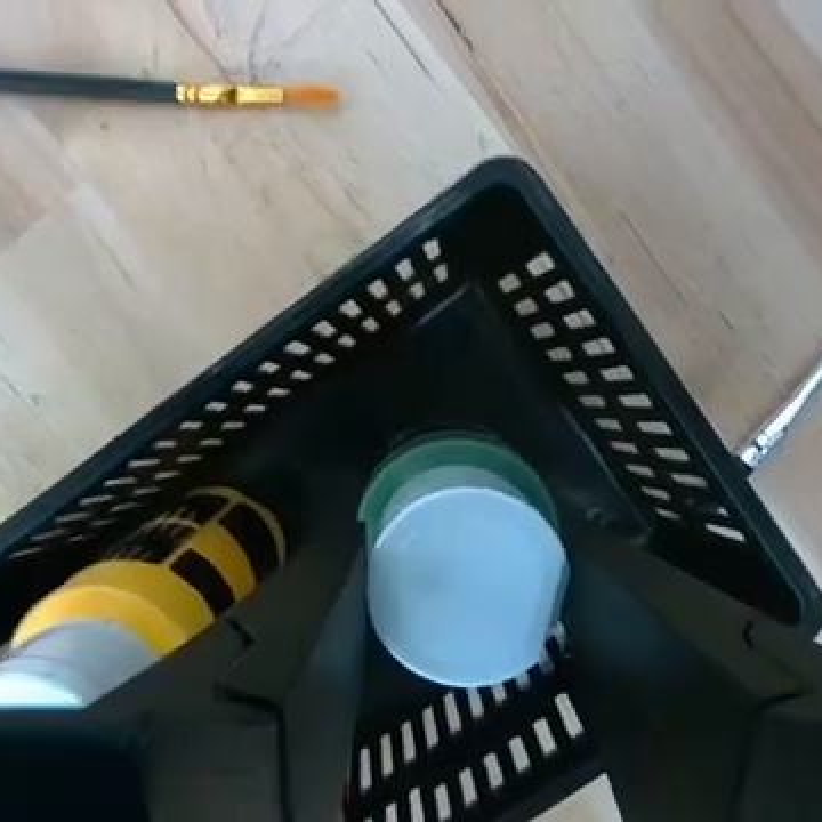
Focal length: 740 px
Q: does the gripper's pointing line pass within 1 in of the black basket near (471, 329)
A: Yes.
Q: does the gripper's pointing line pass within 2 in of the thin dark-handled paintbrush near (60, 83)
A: No.
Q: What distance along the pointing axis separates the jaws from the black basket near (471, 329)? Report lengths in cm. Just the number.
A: 9.0
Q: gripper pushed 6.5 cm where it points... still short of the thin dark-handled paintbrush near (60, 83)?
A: Yes.
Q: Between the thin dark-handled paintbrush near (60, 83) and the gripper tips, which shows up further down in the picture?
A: The gripper tips.
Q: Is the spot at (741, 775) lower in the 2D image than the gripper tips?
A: Yes.
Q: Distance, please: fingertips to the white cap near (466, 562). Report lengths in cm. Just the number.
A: 1.5
